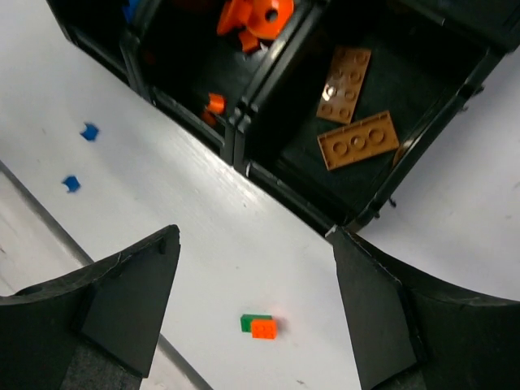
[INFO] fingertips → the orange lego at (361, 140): 17.3 cm
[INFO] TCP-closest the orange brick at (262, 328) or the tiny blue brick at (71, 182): the orange brick
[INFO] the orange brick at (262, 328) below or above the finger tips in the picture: below
